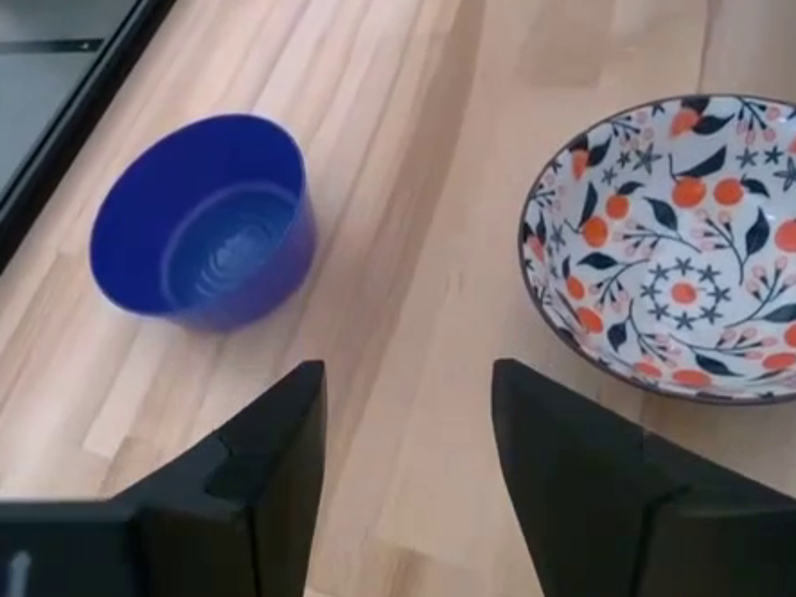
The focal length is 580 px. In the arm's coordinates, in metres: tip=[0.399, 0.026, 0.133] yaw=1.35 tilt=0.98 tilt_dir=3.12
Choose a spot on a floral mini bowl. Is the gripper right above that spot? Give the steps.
Floral mini bowl: at (725, 223)
Where the gripper would land: (492, 539)
Offset right in the picture ≈ 0.109 m
Offset up in the picture ≈ 0.107 m
Picture right, in the arm's axes = (cos(yaw), sin(yaw)) = (cos(1.35), sin(1.35)) = (0.219, 0.976)
Picture up, in the arm's axes = (-sin(yaw), cos(yaw)) = (-0.976, 0.219)
Move = offset right × picture right + offset up × picture up = 0.109 × (0.219, 0.976) + 0.107 × (-0.976, 0.219) = (-0.081, 0.130) m
Goal = tip + move = (0.399, 0.026) + (-0.081, 0.130) = (0.318, 0.156) m
Distance to move = √((-0.081)² + 0.130²) = 0.153 m
Lined up (within 0.02 m)? 0.153 ≥ 0.02, so no
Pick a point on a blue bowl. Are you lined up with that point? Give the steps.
Blue bowl: at (202, 249)
Where the gripper would land: (492, 539)
Offset right in the picture ≈ -0.142 m
Offset up in the picture ≈ 0.162 m
Picture right, in the arm's axes = (cos(yaw), sin(yaw)) = (cos(1.35), sin(1.35)) = (0.219, 0.976)
Picture up, in the arm's axes = (-sin(yaw), cos(yaw)) = (-0.976, 0.219)
Move = offset right × picture right + offset up × picture up = -0.142 × (0.219, 0.976) + 0.162 × (-0.976, 0.219) = (-0.189, -0.103) m
Goal = tip + move = (0.399, 0.026) + (-0.189, -0.103) = (0.210, -0.077) m
Distance to move = √((-0.189)² + (-0.103)²) = 0.215 m
Lined up (within 0.02 m)? 0.215 ≥ 0.02, so no
